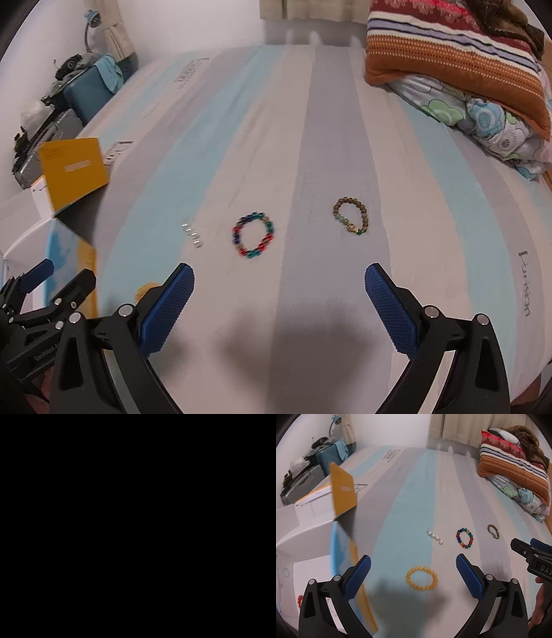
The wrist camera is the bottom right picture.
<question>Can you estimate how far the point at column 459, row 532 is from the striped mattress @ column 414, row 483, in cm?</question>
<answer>About 31.4 centimeters</answer>
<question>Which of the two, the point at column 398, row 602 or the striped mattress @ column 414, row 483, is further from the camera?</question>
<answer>The striped mattress @ column 414, row 483</answer>
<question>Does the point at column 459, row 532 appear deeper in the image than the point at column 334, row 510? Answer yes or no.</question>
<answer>Yes</answer>
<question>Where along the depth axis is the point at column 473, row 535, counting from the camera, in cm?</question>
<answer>About 30.0 centimeters</answer>
